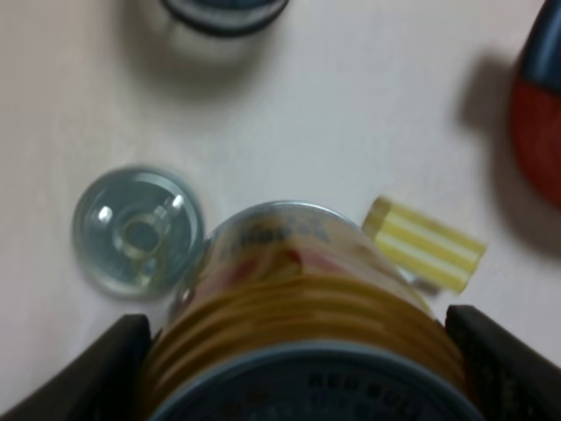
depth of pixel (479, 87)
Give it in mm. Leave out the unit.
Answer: 316
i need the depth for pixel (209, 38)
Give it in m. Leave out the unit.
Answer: 0.293
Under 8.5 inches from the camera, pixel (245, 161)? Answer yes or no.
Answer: No.
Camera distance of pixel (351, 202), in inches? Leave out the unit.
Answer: 12.6
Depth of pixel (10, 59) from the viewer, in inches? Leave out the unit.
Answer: 11.2
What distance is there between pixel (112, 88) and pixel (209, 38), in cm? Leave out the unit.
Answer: 5.9
